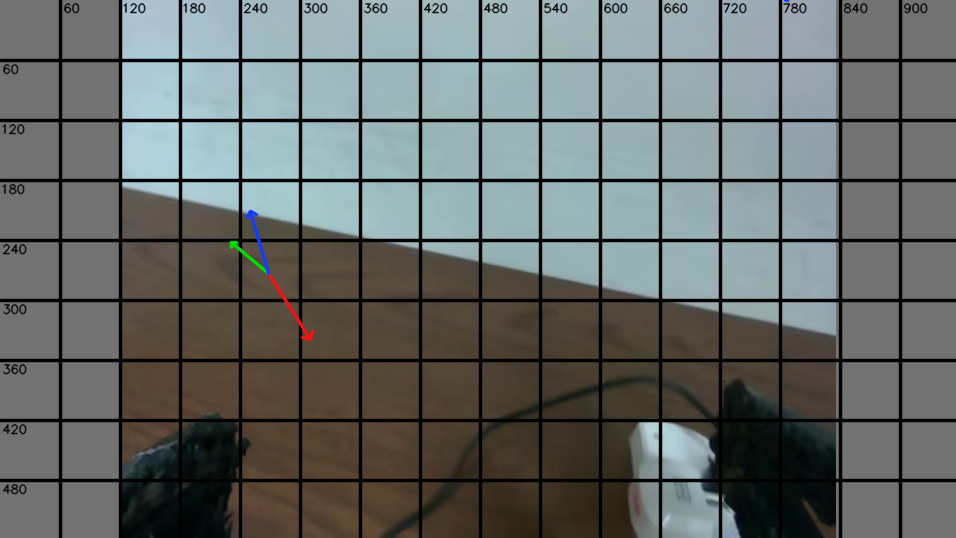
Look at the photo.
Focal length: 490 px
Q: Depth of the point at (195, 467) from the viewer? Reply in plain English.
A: The point at (195, 467) appears at a camera distance of 8.3 cm.
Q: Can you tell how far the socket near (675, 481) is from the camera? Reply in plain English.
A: The socket near (675, 481) lies at roughly 32.5 cm from the camera.
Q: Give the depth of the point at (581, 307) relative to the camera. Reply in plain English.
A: Seen from the camera, the point at (581, 307) lies at a depth of 55.9 cm.
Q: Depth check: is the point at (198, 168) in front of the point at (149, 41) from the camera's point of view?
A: No.
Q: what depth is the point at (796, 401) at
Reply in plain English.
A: Looking through the camera, the point at (796, 401) is about 48.1 cm away.
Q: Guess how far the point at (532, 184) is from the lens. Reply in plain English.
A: The photo places the point at (532, 184) at a depth of 53.7 cm.
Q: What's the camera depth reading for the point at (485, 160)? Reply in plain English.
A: The camera's distance to the point at (485, 160) comes out to 53.1 cm.
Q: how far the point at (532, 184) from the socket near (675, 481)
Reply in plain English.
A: From the point at (532, 184) to the socket near (675, 481) it is 32.4 cm.
